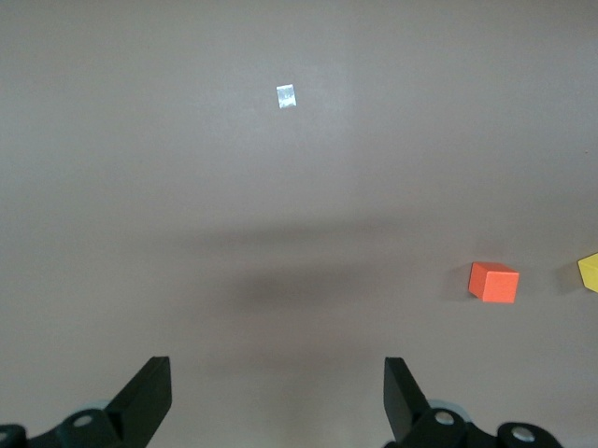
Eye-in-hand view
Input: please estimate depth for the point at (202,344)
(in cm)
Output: 59.6 cm
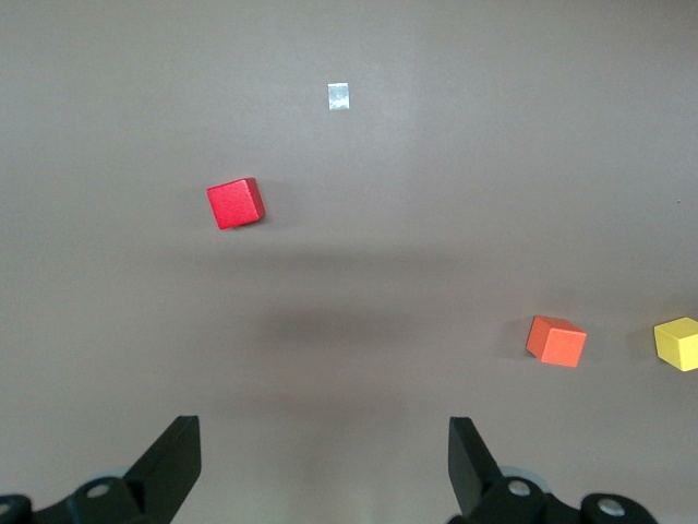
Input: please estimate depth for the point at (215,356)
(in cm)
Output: 58.0 cm
